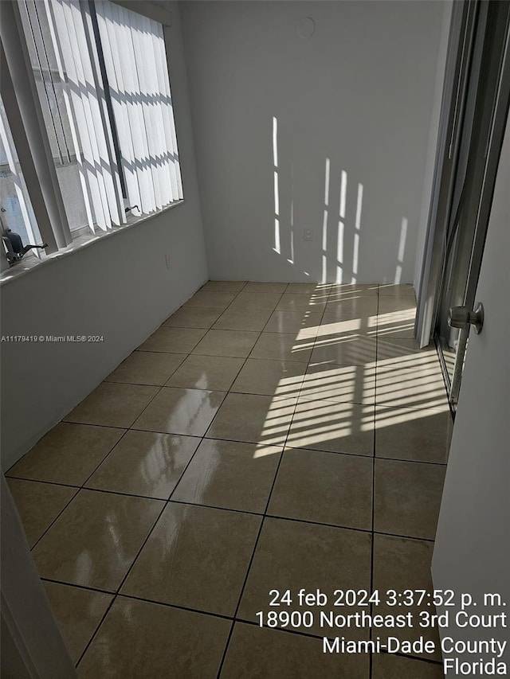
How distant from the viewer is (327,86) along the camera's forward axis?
355 centimetres

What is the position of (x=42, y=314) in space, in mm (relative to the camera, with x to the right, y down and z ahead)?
(-1064, -124, 2254)

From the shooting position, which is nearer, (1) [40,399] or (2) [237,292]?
(1) [40,399]

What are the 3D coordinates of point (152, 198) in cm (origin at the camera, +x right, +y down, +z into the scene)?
(-75, -104, 331)

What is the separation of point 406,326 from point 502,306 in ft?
8.22

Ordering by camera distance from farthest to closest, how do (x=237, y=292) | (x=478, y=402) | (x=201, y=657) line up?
(x=237, y=292) → (x=201, y=657) → (x=478, y=402)

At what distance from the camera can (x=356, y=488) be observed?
74.0 inches

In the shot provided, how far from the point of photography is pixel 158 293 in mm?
3477

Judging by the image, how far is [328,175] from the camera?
3826 millimetres

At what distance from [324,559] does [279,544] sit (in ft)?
0.57

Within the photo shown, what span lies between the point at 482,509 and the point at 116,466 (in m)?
1.61

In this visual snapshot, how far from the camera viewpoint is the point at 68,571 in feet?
5.24

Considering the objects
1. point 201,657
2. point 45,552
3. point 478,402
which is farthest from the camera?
point 45,552

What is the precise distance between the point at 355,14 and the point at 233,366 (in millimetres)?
2746

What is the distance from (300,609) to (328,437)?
0.87 metres

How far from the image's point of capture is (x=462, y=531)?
3.57ft

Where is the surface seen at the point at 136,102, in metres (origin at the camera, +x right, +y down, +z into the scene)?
(-0.79, -1.58, 2.99)

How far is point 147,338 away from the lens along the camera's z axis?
3316 millimetres

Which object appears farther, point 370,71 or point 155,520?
point 370,71

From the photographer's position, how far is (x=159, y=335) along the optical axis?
11.1ft

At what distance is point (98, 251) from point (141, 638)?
2.02 metres

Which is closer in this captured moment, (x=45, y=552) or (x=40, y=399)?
(x=45, y=552)

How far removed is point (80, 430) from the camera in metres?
2.34
